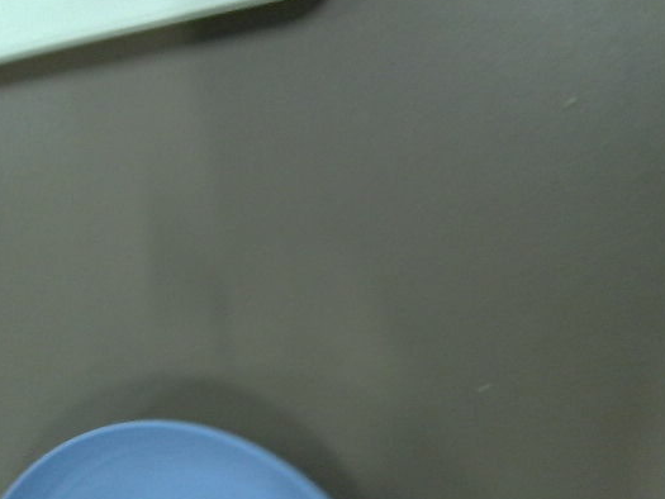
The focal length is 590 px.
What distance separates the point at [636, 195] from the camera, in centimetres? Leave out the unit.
22.9
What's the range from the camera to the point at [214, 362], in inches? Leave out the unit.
10.8
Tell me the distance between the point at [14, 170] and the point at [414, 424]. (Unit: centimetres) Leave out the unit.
24.5
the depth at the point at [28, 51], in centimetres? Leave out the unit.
30.7
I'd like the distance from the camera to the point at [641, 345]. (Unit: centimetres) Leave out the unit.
22.6
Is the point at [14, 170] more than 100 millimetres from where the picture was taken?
Yes
